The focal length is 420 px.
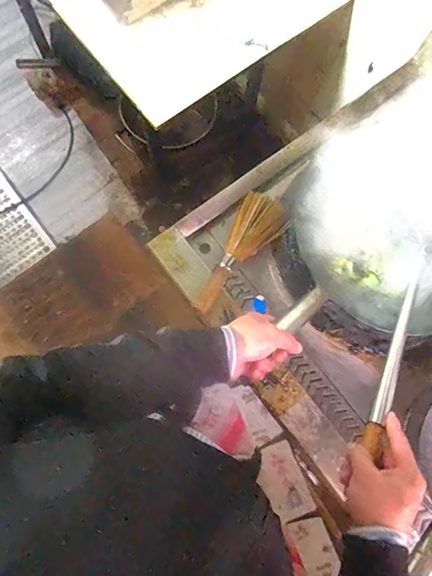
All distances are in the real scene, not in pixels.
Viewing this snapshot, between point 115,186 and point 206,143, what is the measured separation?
410mm

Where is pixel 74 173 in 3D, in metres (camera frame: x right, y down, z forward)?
(-0.579, -0.470, 1.734)

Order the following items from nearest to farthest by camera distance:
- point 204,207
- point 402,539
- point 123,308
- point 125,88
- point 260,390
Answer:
point 402,539
point 260,390
point 204,207
point 125,88
point 123,308

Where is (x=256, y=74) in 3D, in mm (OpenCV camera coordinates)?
(137, -730, 1449)

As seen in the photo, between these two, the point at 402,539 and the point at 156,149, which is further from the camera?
the point at 156,149

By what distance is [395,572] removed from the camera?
0.428 meters

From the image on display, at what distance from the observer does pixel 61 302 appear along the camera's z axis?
1.588 m

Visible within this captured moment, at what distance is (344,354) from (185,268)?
0.353m

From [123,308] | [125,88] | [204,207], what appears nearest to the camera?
[204,207]

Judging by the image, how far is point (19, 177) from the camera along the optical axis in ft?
5.665

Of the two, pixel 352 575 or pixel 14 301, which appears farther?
pixel 14 301

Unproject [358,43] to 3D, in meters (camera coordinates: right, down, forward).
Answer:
(0.388, -0.666, 1.155)

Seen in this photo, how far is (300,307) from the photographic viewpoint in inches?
24.98

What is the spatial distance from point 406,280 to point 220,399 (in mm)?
899

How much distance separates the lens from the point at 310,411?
2.543 ft

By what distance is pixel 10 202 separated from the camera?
1696mm

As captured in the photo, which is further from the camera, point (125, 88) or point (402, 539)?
point (125, 88)

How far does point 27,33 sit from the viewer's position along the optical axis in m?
1.748

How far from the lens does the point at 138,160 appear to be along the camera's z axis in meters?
1.648

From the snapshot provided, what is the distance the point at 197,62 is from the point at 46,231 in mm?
942

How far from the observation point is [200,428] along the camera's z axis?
1.471m

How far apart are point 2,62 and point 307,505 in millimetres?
2156

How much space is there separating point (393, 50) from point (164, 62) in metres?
0.620
